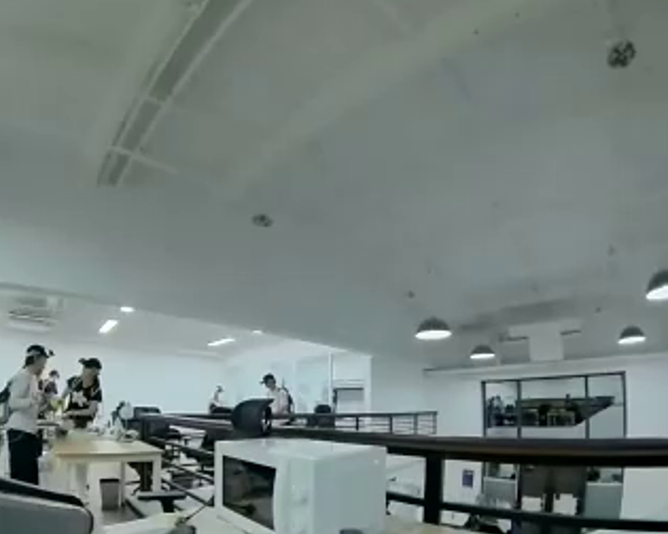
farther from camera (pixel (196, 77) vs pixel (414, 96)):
pixel (414, 96)
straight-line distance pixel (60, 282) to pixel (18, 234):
61 centimetres
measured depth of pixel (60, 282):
232 centimetres
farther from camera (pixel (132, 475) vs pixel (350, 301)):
pixel (350, 301)
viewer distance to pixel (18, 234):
213 centimetres
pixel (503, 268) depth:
486 centimetres
